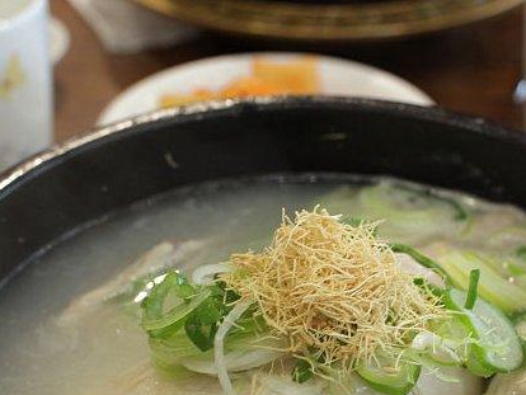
**For this photo, is the shredded ginseng garnish or the round white saucer @ (240, 66) closer to the camera? Reply in plain English.**
The shredded ginseng garnish is closest.

**Longest side of the round white saucer @ (240, 66) — how long? Reply in plain English.**
Roughly 11.9cm.

**longest dimension the shredded ginseng garnish
Reply in plain English.**
Best guess, 4.5cm.

